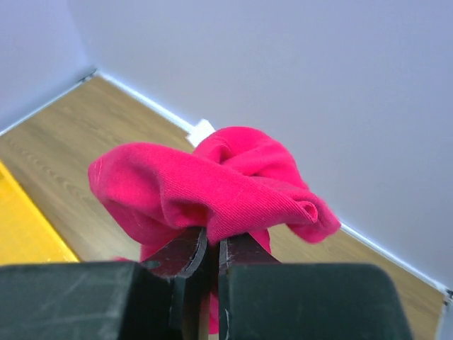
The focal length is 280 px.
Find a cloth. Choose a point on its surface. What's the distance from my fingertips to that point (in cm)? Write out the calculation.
Where the fingertips would meet: pixel (218, 208), depth ≈ 14.9 cm
Cloth: pixel (239, 184), depth ≈ 10.2 cm
Ahead = object depth - fingertip depth = 10.2 - 14.9 = -4.7 cm
Right of the fingertips ≈ 0.9 cm
Down from the fingertips ≈ -1.5 cm
Distance = √(ahead² + right² + down²) = √((-4.7)² + 0.9² + (-1.5)²) = 5.0 cm
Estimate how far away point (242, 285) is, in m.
0.032
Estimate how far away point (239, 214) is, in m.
0.096
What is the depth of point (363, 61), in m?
0.405
